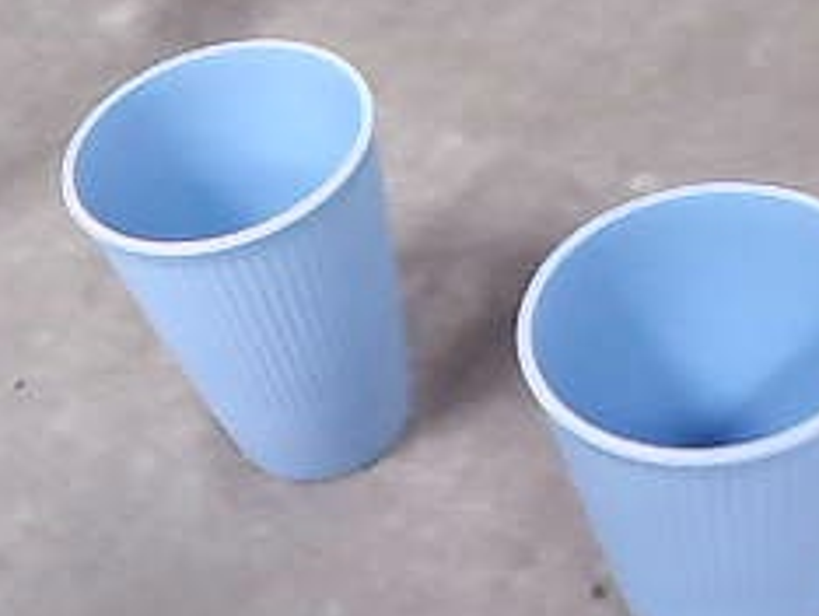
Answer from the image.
The true width of the blue ribbed cup at (225, 180) is 7.1 centimetres.
The true length of the blue ribbed cup at (225, 180), not its pixel size, is 12.0 centimetres.
